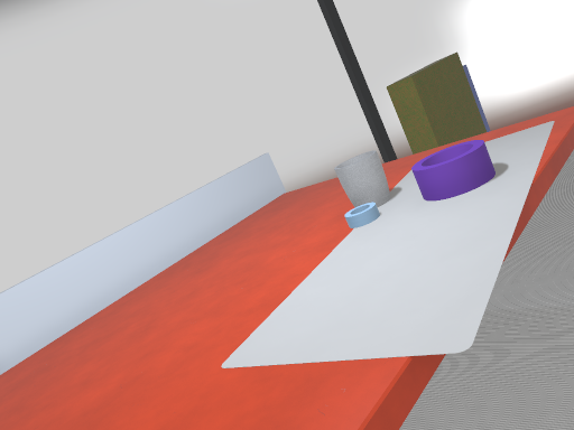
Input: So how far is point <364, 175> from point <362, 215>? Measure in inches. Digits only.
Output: 3
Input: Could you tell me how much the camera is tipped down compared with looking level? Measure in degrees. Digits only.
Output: 10
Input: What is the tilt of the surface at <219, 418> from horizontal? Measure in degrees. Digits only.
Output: 0
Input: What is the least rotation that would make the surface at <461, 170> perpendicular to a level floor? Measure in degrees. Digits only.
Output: 0
